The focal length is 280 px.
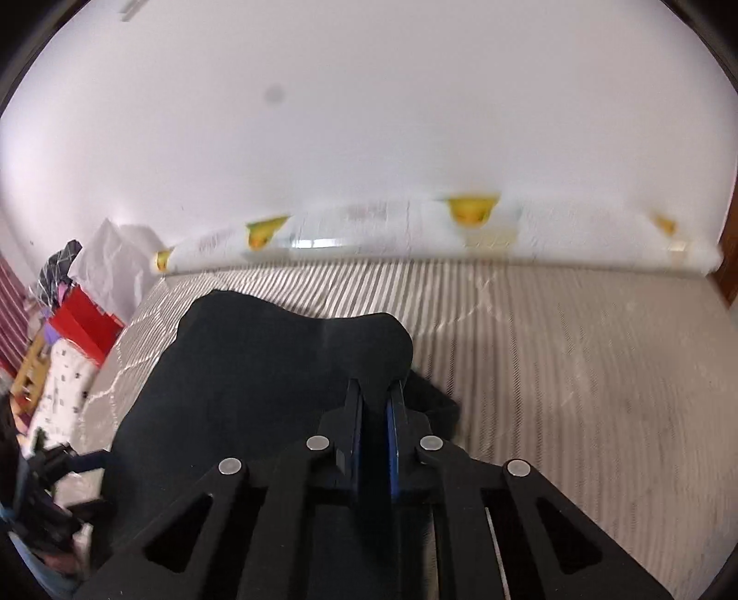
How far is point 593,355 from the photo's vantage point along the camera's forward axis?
182 millimetres

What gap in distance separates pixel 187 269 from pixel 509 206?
456 mm

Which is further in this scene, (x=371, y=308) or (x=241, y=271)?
(x=241, y=271)

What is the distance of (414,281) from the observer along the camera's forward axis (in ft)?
0.914

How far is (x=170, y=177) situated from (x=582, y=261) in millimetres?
568

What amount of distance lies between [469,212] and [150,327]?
467 millimetres

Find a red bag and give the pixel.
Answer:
(82,323)

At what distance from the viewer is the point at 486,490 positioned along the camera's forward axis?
0.060 metres

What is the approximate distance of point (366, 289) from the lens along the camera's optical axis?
286mm

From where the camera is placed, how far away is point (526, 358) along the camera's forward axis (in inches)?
7.84

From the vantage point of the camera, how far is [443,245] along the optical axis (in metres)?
0.282

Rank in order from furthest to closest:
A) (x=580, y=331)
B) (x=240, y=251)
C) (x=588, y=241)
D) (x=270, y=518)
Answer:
(x=240, y=251), (x=588, y=241), (x=580, y=331), (x=270, y=518)

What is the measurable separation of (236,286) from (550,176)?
408 mm

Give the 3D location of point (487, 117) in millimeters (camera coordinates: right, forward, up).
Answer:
(113, 226, 198)

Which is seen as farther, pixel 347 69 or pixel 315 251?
pixel 315 251

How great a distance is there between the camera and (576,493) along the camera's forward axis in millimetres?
119

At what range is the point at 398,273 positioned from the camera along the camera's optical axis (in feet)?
0.959

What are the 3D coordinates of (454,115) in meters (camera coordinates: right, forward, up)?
(0.079, 0.233, 0.200)
